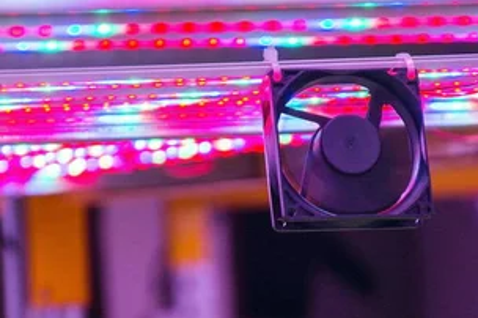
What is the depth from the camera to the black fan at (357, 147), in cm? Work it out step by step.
Edge pixels: (342, 66), (342, 231)
Physical size parallel to the image plane ≈ 12.4 cm
Apparent size = 231 - 66 = 165 px
Focal length ≈ 1970 px
Distance = focal length * physical size / apparent size = 1970 * 12.4 / 165 = 148.0 cm
